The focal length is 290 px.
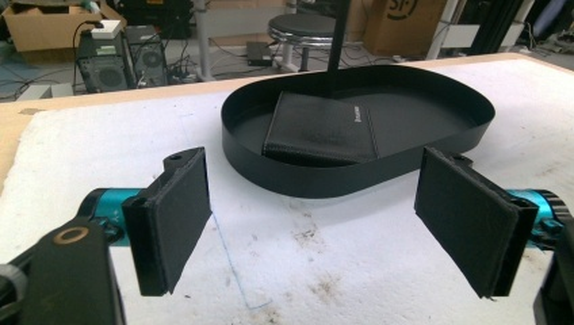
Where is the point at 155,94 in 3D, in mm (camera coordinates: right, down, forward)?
(-163, -85, 361)

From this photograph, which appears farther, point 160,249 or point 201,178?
point 201,178

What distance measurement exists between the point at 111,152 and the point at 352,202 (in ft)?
0.67

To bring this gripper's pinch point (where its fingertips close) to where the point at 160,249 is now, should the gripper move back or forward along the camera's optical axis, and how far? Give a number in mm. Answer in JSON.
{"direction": "back", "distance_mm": 44}

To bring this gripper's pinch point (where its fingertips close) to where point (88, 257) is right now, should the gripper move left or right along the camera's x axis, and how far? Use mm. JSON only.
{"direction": "left", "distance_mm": 47}

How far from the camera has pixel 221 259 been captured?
177mm

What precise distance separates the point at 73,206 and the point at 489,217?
0.771 feet

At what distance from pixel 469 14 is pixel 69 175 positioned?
2632 millimetres

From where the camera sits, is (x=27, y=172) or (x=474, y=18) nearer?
(x=27, y=172)

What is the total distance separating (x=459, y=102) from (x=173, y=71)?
1751mm

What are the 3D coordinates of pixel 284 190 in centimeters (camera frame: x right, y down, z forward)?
(-0.2, 2.1, 22.0)

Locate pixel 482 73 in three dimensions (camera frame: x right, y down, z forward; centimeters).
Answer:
(32.3, -14.7, 48.2)

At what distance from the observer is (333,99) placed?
35.0cm

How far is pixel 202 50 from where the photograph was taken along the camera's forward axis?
163.2 centimetres

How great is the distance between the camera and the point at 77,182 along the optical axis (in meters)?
0.22

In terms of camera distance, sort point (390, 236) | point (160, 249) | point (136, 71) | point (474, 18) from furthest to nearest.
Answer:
point (474, 18)
point (136, 71)
point (390, 236)
point (160, 249)

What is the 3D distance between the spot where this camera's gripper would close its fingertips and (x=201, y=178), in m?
0.04

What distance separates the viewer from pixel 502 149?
0.30 meters

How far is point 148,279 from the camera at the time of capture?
2.80 inches

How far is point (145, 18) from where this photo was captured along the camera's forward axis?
218.0cm

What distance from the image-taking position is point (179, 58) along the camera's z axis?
1.94 metres

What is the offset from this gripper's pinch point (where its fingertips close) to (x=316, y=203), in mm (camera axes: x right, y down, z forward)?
(12, 23, 106)

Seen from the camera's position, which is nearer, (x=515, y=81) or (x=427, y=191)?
(x=427, y=191)

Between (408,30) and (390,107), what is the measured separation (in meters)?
2.37

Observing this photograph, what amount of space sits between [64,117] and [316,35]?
0.95 meters

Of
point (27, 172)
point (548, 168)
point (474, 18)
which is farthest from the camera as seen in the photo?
point (474, 18)

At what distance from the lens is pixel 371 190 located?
236 millimetres
